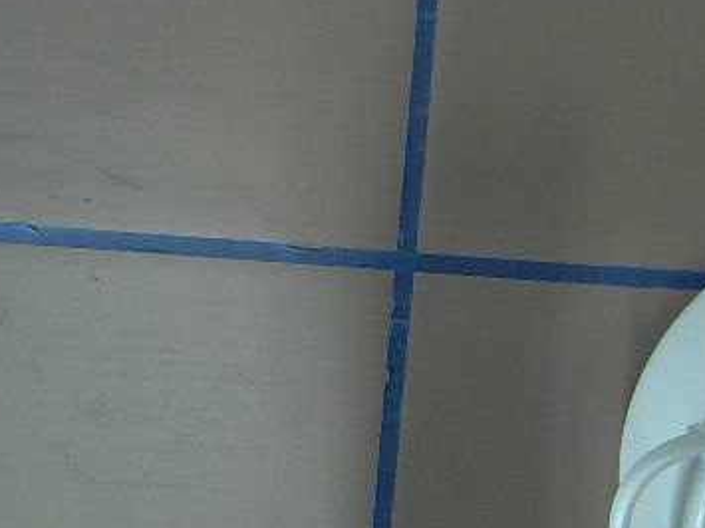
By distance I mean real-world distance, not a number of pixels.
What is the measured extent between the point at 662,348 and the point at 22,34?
0.341m

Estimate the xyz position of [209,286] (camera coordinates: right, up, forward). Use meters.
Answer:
(-0.073, -0.012, 0.464)

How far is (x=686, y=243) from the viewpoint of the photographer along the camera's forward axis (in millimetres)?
466

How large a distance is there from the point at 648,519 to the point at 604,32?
22.4 centimetres

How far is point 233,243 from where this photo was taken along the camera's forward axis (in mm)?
460

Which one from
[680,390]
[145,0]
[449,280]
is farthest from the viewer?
[449,280]

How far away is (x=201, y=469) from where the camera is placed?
48.1cm

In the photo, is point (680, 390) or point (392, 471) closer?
point (680, 390)

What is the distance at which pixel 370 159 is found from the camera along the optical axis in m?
0.455

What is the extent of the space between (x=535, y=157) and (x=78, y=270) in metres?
0.236

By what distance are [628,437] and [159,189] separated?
0.255 meters

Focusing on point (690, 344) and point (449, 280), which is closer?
point (690, 344)

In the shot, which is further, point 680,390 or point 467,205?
point 467,205

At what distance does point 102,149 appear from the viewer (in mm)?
450

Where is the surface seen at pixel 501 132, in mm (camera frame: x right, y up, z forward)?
(73, 65, 454)

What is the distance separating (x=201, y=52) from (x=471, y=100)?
0.134 metres

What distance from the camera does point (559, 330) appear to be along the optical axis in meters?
0.473

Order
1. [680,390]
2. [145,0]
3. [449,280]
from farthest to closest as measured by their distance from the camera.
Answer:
1. [449,280]
2. [145,0]
3. [680,390]

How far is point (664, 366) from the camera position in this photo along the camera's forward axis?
42.6 centimetres

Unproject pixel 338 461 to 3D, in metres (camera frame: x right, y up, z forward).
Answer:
(-0.008, -0.103, 0.482)

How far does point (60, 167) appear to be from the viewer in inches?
17.76

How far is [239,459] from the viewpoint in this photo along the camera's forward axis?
480 mm

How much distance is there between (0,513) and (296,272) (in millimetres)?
205
